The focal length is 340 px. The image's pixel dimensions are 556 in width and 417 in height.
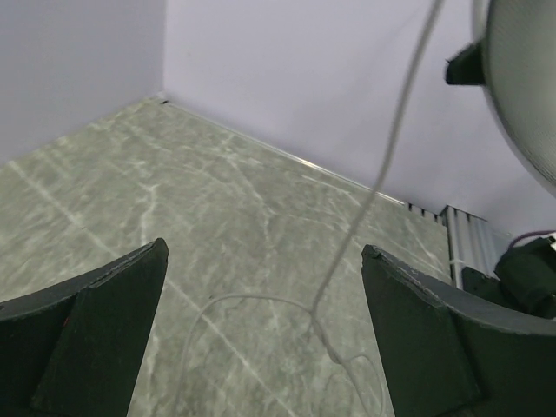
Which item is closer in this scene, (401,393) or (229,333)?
(401,393)

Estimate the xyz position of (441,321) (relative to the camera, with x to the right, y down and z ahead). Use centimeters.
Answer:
(3.8, 2.6, 7.7)

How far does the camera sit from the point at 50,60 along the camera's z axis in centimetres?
50.7

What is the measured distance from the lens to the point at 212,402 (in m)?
0.339

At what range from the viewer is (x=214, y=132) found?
0.720m

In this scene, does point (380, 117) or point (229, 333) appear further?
point (380, 117)

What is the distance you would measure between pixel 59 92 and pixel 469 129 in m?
0.728

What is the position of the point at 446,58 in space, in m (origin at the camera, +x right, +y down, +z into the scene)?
(0.297, -0.267, 0.591)

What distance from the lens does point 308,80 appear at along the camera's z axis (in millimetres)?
691

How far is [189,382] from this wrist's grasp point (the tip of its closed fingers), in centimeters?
26.8

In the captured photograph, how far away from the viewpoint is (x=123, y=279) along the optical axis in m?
0.109

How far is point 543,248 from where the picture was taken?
426mm

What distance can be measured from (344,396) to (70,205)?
436mm

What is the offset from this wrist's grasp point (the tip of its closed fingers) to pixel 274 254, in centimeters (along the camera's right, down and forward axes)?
(0.2, 4.8, 36.0)

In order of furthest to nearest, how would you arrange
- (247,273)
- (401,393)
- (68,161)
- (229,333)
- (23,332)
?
1. (68,161)
2. (247,273)
3. (229,333)
4. (401,393)
5. (23,332)

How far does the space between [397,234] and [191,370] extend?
1.415 feet

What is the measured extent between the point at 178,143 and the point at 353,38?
1.251 feet

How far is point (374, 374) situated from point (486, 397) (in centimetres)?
38.6

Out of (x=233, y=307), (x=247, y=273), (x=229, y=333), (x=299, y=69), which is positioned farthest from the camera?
(x=299, y=69)

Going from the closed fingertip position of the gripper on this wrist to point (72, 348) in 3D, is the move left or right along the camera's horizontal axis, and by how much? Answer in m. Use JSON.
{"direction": "left", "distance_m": 0.045}

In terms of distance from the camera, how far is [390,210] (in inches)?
26.74

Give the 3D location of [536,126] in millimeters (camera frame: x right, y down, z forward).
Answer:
(135, -44, 175)

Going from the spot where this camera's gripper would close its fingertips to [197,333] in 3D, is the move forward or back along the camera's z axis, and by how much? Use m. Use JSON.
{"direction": "forward", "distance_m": 0.240}

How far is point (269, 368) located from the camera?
380mm

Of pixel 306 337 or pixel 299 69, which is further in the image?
pixel 299 69

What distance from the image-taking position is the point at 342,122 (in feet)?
2.349

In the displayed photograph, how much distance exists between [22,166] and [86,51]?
8.48 inches
